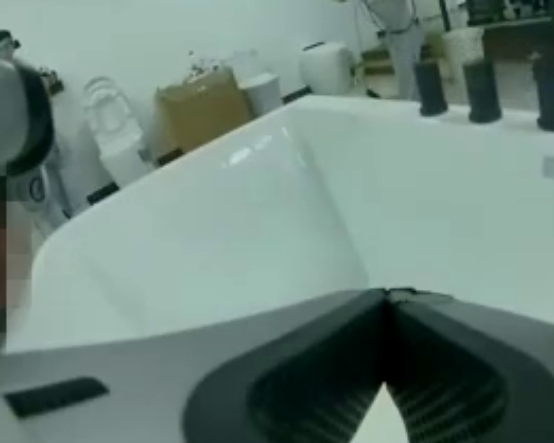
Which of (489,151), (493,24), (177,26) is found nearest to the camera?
(489,151)

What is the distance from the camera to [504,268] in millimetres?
457

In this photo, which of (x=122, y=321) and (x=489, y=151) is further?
(x=122, y=321)

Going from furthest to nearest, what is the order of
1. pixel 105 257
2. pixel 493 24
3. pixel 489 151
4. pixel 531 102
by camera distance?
pixel 493 24
pixel 531 102
pixel 105 257
pixel 489 151

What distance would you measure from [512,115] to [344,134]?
375 millimetres

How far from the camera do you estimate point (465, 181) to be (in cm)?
43.2

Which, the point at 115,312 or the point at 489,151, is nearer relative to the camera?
the point at 489,151

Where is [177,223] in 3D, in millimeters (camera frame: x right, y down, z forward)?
(-238, 9, 806)

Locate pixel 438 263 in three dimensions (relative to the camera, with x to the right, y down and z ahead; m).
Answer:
(0.318, 0.099, 0.608)

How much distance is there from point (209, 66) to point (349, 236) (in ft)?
7.522

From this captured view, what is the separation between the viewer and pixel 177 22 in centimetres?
280.3

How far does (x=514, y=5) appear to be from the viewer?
172.6 centimetres

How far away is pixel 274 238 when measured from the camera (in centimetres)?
87.1

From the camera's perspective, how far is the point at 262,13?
9.961 feet

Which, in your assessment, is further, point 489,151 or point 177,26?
point 177,26

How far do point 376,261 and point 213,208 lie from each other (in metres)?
0.426

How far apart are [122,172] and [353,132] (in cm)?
222.1

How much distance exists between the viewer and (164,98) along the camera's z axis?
2.330 meters

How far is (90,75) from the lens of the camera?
2719 millimetres

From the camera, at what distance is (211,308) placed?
2.816ft

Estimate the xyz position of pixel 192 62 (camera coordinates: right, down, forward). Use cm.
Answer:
(-76.9, -126.9, 253.2)

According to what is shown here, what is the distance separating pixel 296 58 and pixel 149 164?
202.8 centimetres

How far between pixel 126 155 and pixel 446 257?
232.7cm
